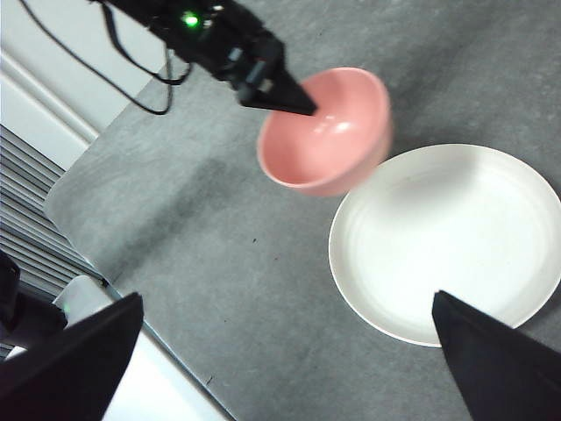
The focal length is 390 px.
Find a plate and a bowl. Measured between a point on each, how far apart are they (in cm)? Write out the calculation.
Plate: pixel (446, 242), depth ≈ 36.5 cm
Bowl: pixel (327, 132), depth ≈ 40.8 cm
Gap across the image ≈ 15.3 cm
Depth gap = 40.8 - 36.5 = 4.3 cm
Straight-line distance = sqrt(gap across the image^2 + depth gap^2) = sqrt(15.3^2 + 4.3^2) = 15.9 cm
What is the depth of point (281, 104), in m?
0.369
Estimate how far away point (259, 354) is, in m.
0.394
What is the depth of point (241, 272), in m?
0.458
